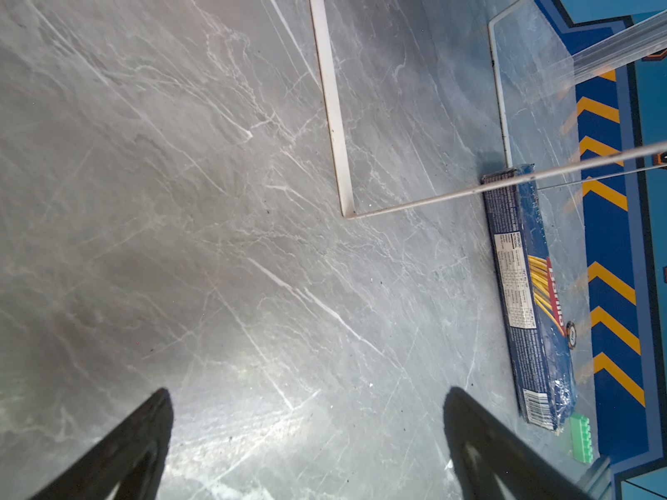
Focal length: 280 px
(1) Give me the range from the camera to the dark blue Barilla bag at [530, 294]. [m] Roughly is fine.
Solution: 0.32 metres.
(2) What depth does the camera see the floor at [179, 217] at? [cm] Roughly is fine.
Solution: The camera is 13 centimetres from the floor at [179, 217].
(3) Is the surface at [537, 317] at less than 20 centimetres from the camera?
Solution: no
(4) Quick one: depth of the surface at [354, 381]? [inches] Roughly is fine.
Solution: About 8 inches.
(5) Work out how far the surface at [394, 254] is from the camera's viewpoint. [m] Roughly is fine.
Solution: Estimated at 0.23 metres.
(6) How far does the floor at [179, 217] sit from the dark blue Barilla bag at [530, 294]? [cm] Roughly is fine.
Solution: Close to 34 centimetres.
